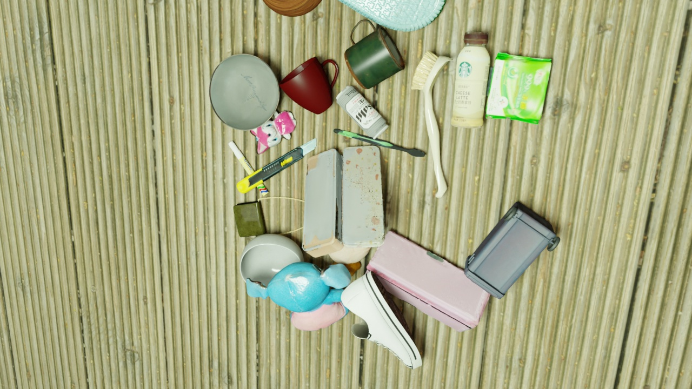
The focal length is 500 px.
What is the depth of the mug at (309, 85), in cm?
94.2
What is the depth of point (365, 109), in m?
0.917
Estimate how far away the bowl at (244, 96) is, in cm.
98.4
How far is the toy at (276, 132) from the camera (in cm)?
99.8
